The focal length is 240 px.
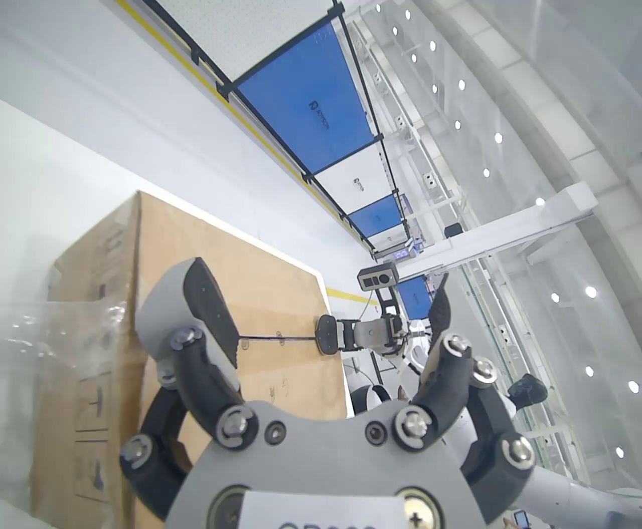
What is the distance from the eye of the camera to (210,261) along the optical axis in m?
0.229

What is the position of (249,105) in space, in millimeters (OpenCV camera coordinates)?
(-708, -1458, 2135)

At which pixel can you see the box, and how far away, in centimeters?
[165, 236], 19.2 centimeters

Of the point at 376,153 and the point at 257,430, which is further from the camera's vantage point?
the point at 376,153

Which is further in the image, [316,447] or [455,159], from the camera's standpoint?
[455,159]

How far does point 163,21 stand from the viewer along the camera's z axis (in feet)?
4.882

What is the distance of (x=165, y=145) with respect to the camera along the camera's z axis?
1.211 metres

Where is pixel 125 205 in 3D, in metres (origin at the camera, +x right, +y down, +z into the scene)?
(-0.167, -0.049, 0.191)

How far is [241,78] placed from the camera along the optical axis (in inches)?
75.21

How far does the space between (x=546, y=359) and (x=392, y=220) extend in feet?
20.920

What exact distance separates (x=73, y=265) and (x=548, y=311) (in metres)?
9.494

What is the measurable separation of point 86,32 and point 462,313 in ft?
5.884

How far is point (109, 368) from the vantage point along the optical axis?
138mm

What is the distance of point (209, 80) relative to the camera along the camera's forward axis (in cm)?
181.9

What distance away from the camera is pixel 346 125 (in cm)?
263.1

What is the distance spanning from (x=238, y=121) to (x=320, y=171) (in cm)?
132.3

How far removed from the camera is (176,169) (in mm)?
1226
